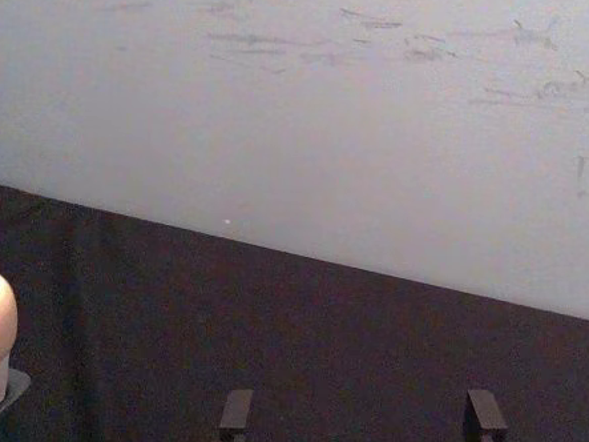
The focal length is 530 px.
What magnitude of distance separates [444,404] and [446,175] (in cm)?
15.4

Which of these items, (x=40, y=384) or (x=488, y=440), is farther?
(x=40, y=384)

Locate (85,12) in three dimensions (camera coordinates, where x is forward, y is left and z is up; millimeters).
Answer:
(405, 154, 154)

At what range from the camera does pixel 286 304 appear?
0.36 metres

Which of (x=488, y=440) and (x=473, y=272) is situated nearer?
(x=488, y=440)

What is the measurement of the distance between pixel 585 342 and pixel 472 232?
10.5cm

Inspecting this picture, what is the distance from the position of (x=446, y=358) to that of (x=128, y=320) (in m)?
0.20

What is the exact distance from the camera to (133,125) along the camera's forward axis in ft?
1.42

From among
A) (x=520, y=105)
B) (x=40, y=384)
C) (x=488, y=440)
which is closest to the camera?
(x=488, y=440)

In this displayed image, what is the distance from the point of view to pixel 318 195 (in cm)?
40.1

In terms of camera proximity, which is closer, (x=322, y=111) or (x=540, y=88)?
(x=540, y=88)

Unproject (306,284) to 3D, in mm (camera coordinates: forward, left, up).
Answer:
(379, -9, -46)

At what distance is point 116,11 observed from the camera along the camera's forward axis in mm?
395

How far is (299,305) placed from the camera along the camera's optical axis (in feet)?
1.17

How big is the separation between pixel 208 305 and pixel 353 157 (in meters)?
0.14

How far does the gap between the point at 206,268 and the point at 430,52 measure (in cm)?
21.6

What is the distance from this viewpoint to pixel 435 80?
333 millimetres

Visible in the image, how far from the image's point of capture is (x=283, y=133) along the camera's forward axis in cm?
38.9

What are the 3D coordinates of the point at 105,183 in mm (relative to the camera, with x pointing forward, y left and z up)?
(471, 164, 33)

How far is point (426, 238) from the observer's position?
384 millimetres

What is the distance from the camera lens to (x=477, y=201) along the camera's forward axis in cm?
35.7

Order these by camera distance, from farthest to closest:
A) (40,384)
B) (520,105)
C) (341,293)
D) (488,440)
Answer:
(341,293) → (520,105) → (40,384) → (488,440)
